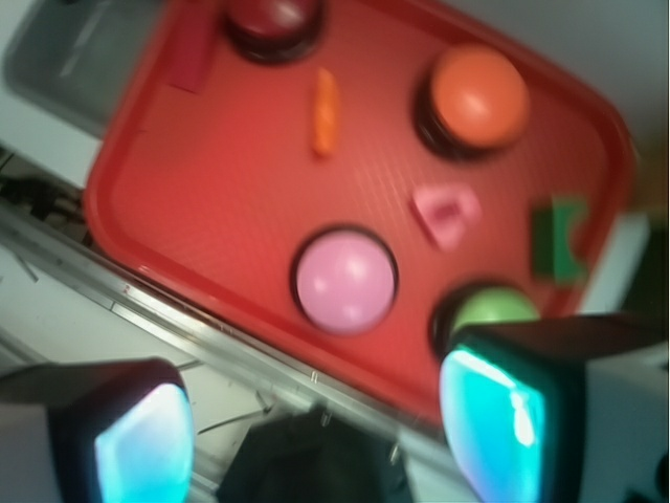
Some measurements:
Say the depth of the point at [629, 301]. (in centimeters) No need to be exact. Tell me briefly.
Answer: The point at [629, 301] is at a depth of 27 centimeters.
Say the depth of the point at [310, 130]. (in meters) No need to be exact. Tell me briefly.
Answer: The z-distance from the camera to the point at [310, 130] is 0.27 meters.
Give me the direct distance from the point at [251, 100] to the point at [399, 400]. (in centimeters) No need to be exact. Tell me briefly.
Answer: Going straight from the point at [251, 100] to the point at [399, 400] covers 27 centimeters.
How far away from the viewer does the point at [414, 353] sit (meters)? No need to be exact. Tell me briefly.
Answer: Looking through the camera, the point at [414, 353] is about 0.28 meters away.
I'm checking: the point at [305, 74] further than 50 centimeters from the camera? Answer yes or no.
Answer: no
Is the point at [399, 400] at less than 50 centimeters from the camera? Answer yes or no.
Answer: yes
